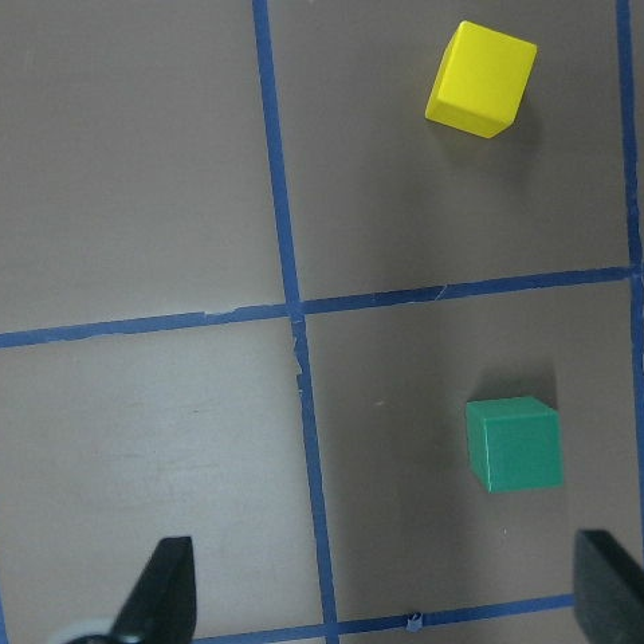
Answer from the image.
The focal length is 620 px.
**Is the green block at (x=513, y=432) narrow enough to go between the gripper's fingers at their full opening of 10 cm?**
Yes.

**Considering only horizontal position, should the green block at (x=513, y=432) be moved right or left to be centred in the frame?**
left

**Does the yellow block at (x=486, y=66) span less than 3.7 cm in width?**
No.

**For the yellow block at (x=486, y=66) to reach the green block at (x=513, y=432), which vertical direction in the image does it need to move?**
down

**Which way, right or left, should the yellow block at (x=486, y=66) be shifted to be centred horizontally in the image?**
left

